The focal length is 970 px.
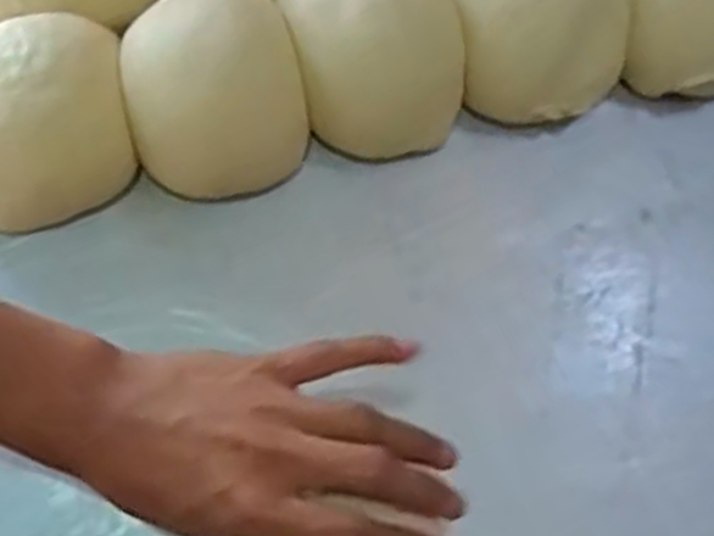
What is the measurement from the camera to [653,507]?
1.629ft

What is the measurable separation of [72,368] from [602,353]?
0.28 meters

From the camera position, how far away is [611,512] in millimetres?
495

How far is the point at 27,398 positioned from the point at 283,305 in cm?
18.3

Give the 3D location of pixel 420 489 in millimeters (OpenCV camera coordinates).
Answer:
(23, 86, 384)

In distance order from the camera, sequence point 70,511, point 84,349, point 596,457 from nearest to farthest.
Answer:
point 84,349 < point 70,511 < point 596,457

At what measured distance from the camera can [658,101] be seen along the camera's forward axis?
0.57m

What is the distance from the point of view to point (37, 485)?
45.9cm

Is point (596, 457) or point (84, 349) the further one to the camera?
point (596, 457)

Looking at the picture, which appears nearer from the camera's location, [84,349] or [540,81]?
[84,349]

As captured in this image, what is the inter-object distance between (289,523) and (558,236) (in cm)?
25.0

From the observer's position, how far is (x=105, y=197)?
20.06 inches

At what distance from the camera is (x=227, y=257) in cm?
51.8

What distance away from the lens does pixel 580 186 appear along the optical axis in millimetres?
547

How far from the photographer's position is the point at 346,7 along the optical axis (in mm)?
500

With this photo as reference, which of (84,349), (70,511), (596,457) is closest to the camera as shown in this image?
(84,349)

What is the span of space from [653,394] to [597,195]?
0.11 m

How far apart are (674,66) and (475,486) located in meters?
0.25

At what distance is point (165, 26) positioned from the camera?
0.50 metres

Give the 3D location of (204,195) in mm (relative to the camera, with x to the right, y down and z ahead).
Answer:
(-84, -39, 523)

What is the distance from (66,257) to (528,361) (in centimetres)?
24.7

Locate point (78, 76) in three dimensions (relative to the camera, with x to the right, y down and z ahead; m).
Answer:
(-0.141, -0.097, 0.476)
